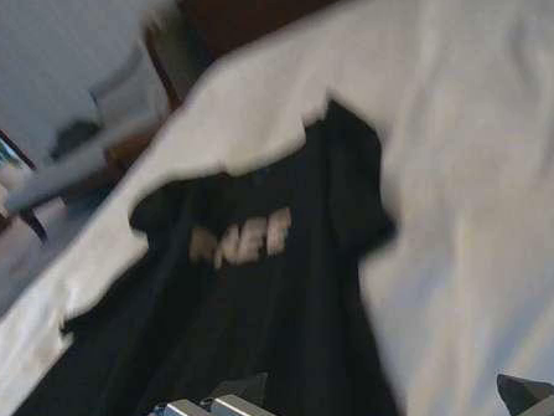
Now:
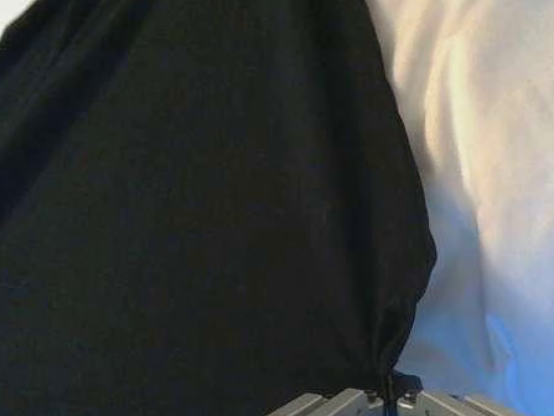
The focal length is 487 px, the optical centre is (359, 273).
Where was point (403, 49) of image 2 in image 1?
out of view
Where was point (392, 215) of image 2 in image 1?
out of view
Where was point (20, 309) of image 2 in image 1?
out of view
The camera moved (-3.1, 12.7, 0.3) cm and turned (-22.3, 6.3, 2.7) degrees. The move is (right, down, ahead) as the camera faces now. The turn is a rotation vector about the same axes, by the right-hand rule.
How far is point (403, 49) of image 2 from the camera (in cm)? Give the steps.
Match in image 1: out of view, so can't triangulate
Depth ≈ 31.1 cm
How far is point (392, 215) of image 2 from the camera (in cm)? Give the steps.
Match in image 1: out of view, so can't triangulate
Depth ≈ 26.5 cm
